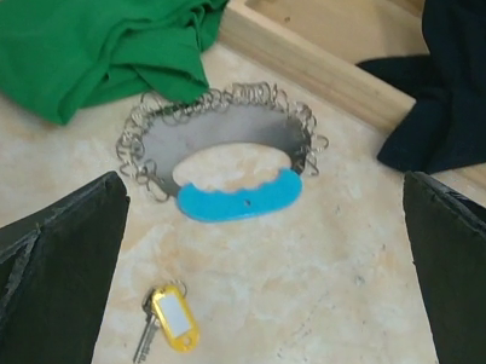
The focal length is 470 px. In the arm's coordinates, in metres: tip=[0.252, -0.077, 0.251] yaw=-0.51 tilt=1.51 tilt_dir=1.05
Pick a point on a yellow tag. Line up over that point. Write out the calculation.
Yellow tag: at (168, 304)
Going straight down, the gripper lands at: (170, 342)
Gap right in the picture ≈ -0.005 m
Gap up in the picture ≈ 0.025 m
Picture right, in the arm's axes = (cos(yaw), sin(yaw)) = (cos(-0.51), sin(-0.51)) = (0.873, -0.488)
Picture up, in the arm's axes = (-sin(yaw), cos(yaw)) = (0.488, 0.873)
Move = gap right × picture right + gap up × picture up = -0.005 × (0.873, -0.488) + 0.025 × (0.488, 0.873) = (0.008, 0.024) m
New position = tip + move = (0.252, -0.077) + (0.008, 0.024) = (0.260, -0.053) m
Length of the move = √(0.008² + 0.024²) = 0.025 m
Lined up before moving (within 0.02 m)? 0.025 ≥ 0.02, so no
